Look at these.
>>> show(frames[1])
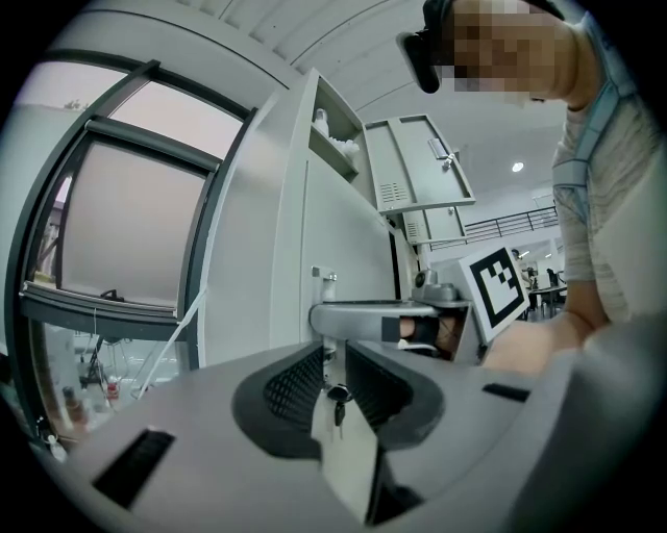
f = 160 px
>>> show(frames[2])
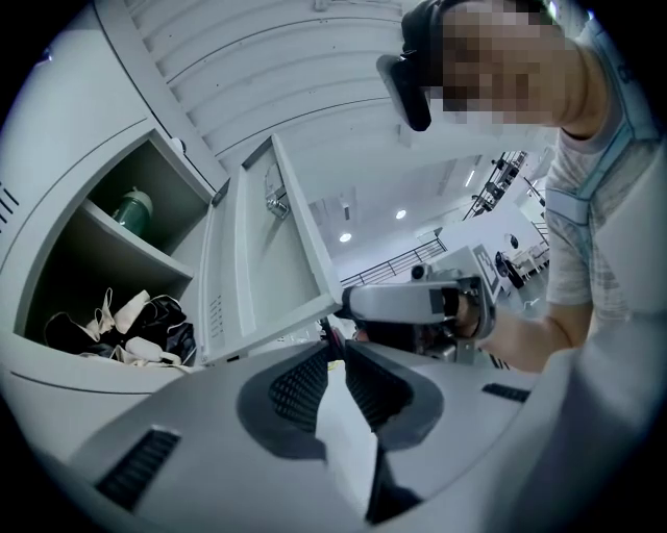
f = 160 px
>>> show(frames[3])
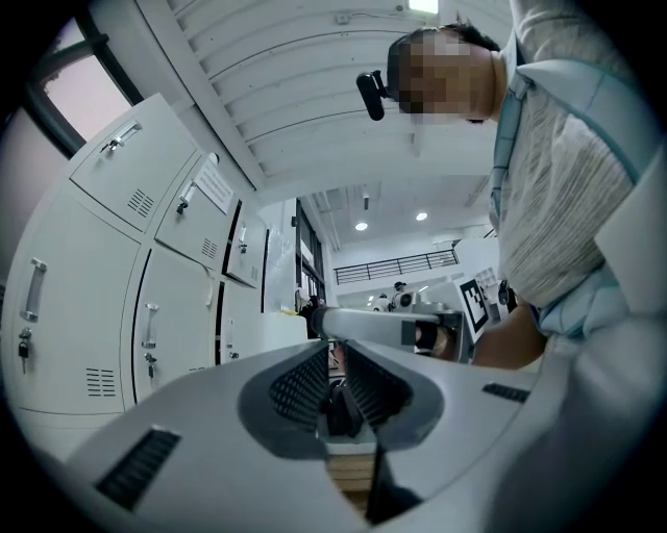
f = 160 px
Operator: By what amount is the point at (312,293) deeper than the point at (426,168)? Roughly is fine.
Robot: 288 centimeters
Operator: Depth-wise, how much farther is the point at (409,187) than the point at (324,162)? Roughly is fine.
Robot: 273 centimeters
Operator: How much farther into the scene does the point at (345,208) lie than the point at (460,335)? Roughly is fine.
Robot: 509 centimeters
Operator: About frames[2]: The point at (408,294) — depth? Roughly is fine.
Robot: 11 centimeters
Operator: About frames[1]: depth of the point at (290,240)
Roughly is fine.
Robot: 15 centimeters
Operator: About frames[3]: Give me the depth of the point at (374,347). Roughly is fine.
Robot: 10 centimeters
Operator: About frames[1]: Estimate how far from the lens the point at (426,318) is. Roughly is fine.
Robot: 12 centimeters
